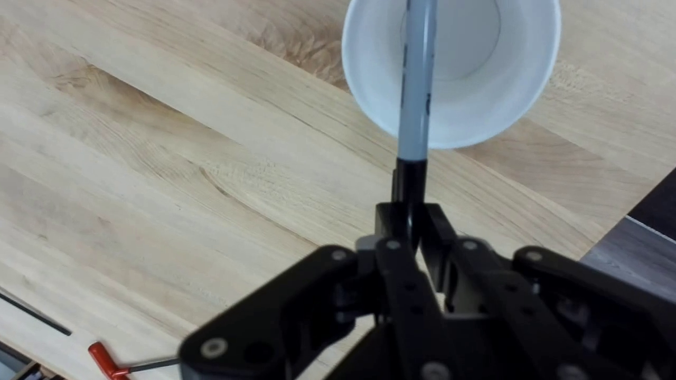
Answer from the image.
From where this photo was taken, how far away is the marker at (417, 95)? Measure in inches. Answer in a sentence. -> The camera sees the marker at (417, 95) at a depth of 5.9 in.
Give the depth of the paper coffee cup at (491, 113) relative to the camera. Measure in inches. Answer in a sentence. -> The paper coffee cup at (491, 113) is at a depth of 7.2 in.
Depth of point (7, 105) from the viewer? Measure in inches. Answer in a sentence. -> In this image, the depth of point (7, 105) is roughly 15.6 in.
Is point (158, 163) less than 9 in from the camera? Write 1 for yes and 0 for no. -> 0
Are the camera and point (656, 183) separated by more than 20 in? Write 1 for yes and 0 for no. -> 0
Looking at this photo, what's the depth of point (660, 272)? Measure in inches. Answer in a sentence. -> The camera sees point (660, 272) at a depth of 46.3 in.
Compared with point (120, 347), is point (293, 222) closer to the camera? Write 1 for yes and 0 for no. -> 1
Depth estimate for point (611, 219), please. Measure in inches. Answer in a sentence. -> Along the camera's viewing axis, point (611, 219) is 11.1 in out.
